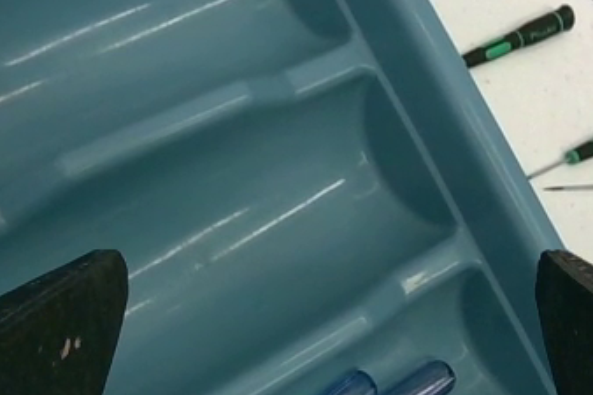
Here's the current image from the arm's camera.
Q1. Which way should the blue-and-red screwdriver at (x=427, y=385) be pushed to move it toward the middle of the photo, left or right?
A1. left

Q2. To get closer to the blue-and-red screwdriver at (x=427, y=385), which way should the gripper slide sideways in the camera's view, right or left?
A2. right

